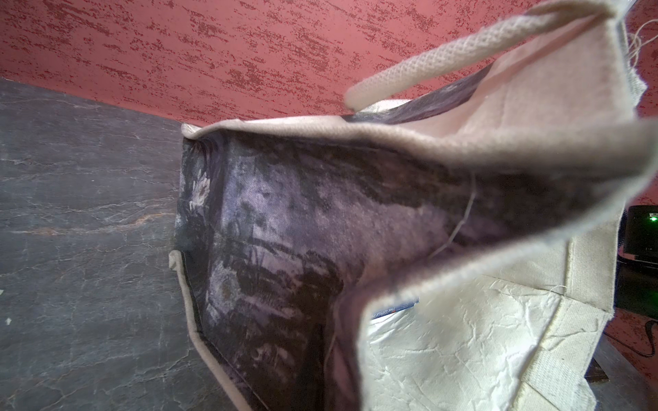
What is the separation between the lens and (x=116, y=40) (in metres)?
0.40

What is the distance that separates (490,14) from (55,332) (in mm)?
812

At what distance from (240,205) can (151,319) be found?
6.56 inches

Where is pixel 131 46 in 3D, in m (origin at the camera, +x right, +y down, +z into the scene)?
(-0.351, -0.264, 0.413)

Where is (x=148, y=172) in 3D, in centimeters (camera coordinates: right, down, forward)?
(-26.8, -4.5, 34.7)

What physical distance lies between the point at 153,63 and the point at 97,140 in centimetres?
17.6

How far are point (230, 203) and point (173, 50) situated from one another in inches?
17.62

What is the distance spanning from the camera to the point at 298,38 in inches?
17.86

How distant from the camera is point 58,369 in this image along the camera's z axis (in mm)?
172

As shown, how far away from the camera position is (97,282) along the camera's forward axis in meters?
0.22

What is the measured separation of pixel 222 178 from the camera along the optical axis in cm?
15.3

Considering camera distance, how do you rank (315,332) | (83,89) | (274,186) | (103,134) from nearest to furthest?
1. (315,332)
2. (274,186)
3. (103,134)
4. (83,89)

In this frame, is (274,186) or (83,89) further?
(83,89)

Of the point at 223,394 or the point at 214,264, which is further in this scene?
the point at 223,394

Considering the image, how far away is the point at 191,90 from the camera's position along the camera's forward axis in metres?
0.47

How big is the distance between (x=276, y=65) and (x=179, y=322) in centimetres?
45.3

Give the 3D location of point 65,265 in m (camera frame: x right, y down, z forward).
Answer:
(-0.252, 0.056, 0.222)

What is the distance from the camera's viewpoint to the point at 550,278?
0.725ft

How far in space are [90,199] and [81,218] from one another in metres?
0.03

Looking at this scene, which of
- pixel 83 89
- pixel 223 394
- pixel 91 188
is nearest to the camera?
pixel 223 394

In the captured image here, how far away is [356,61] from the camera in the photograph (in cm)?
50.0

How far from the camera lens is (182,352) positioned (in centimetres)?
20.5

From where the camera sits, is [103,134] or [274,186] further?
[103,134]
